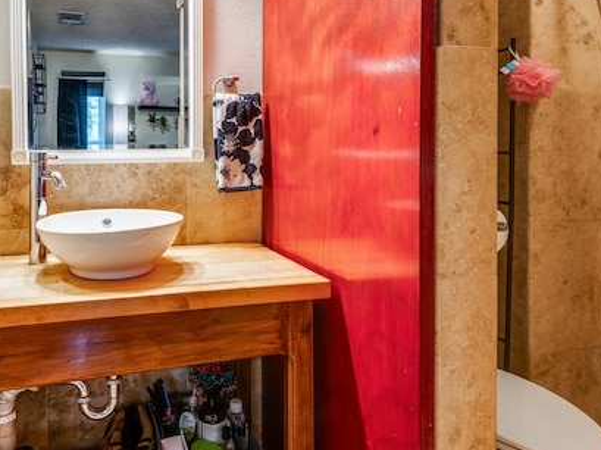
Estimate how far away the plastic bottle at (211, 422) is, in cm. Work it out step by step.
Opposite edges: (212, 399), (212, 442)
Real size: about 14.1 cm
Size in pixels = 442 - 399 = 43 px
Focal length: about 480 px
Depth = focal length * real size / size in pixels = 480 * 14.1 / 43 = 157.4 cm
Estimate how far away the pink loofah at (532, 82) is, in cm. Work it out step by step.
Opposite edges: (505, 78), (559, 78)
Real size: about 18.2 cm
Size in pixels = 559 - 505 = 54 px
Depth = focal length * real size / size in pixels = 480 * 18.2 / 54 = 161.8 cm
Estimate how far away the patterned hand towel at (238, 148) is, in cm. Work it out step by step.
Opposite edges: (237, 93), (240, 190)
Real size: about 34.1 cm
Size in pixels = sqrt((240 - 237)^2 + (190 - 93)^2) = 97 px
Depth = focal length * real size / size in pixels = 480 * 34.1 / 97 = 168.7 cm
